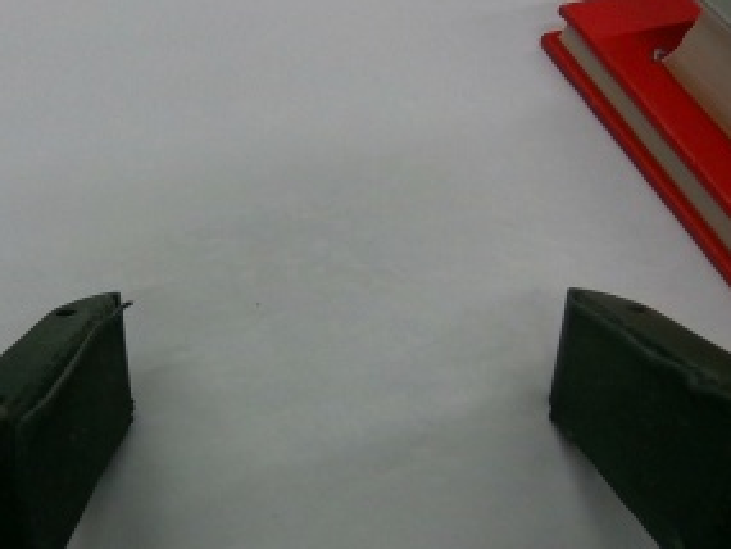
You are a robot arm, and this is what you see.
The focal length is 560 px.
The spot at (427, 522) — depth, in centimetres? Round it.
9 centimetres
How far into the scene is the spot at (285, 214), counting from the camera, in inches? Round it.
5 inches
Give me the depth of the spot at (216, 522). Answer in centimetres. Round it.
9 centimetres
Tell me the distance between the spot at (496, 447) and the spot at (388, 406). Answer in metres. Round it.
0.02 metres
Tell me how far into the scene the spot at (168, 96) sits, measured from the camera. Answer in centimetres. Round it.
14 centimetres
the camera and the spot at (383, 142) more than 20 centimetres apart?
no
